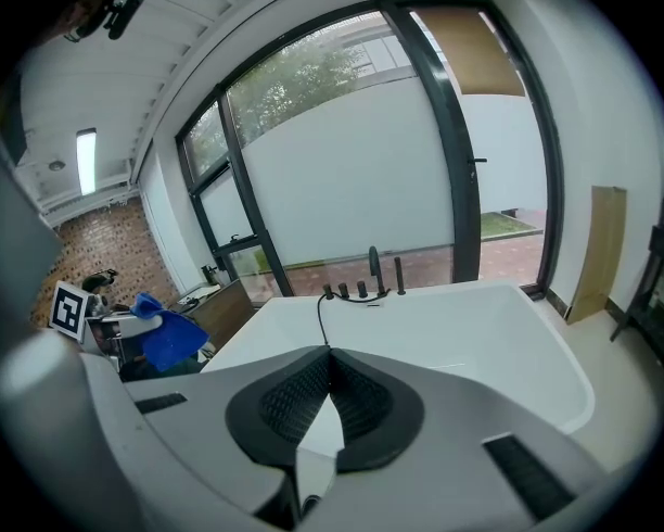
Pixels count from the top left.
Input: How far is the tub at (479, 340) from me, looking through this camera (cm)? A rough figure will do. Tell me briefly.
Output: The tub at (479, 340) is at a depth of 64 cm.
Input: How far is the spot at pixel (435, 177) from me, looking through this camera (cm)? A rough figure will do. Tell me briefly.
Output: The spot at pixel (435, 177) is at a depth of 89 cm.
Input: How far is the spot at pixel (286, 198) from me, looking through this camera (cm)? A rough figure will do. Tell me briefly.
Output: The spot at pixel (286, 198) is at a depth of 129 cm.
Input: How far is the spot at pixel (441, 179) from me, looking through this camera (cm)? A rough figure will do. Tell me briefly.
Output: The spot at pixel (441, 179) is at a depth of 89 cm.
